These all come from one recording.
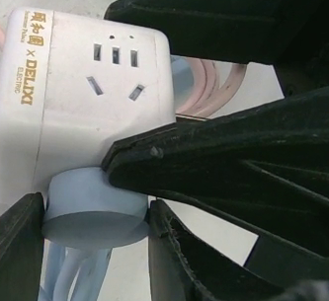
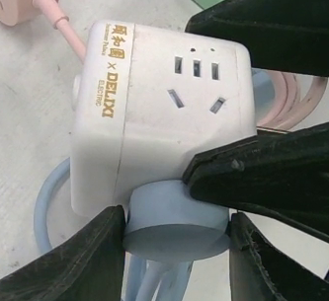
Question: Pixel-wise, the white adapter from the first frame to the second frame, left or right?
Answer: right

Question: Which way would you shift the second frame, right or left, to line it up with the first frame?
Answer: left

